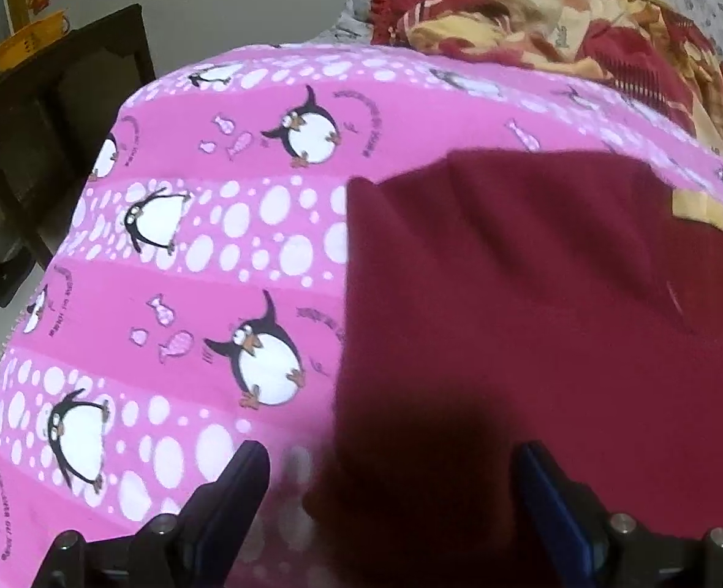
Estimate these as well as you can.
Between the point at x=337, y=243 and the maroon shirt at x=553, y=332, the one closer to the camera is the maroon shirt at x=553, y=332.
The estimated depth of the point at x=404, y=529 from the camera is 12 cm.
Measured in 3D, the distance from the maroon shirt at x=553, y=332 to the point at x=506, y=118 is 13 cm.
